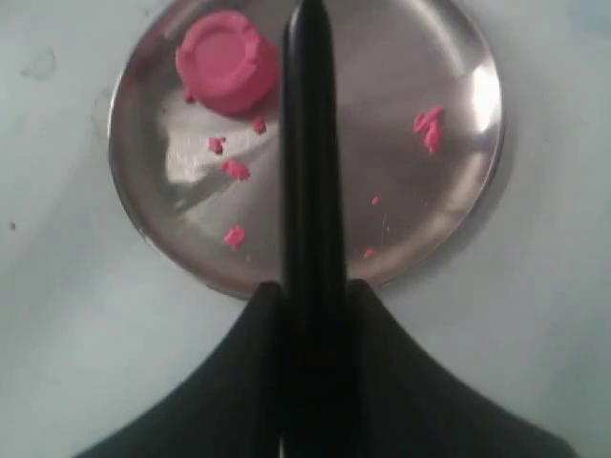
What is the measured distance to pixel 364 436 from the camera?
64 millimetres

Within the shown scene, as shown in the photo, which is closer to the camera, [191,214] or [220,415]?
[220,415]

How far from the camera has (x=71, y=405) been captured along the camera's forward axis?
11.82 inches

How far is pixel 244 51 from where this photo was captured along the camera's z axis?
315 millimetres

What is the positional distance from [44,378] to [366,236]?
22.8cm

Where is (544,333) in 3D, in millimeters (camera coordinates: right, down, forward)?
(139, 73, 276)

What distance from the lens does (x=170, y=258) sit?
30.1cm

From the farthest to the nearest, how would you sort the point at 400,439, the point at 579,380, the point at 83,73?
1. the point at 83,73
2. the point at 579,380
3. the point at 400,439

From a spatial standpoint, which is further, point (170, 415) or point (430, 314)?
point (430, 314)

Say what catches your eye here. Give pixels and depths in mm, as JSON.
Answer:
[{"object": "knife", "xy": [308, 190], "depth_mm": 107}, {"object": "dough", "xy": [226, 64], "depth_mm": 317}]

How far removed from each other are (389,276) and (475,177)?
0.275 ft

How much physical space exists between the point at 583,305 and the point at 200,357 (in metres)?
0.232

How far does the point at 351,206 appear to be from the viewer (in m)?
0.303

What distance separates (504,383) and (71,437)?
0.264 m

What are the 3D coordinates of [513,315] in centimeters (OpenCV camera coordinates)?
(12.4, 6.4, 28.1)

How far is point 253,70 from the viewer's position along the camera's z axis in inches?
12.26

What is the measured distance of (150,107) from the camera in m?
0.344

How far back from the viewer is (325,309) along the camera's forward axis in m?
0.102
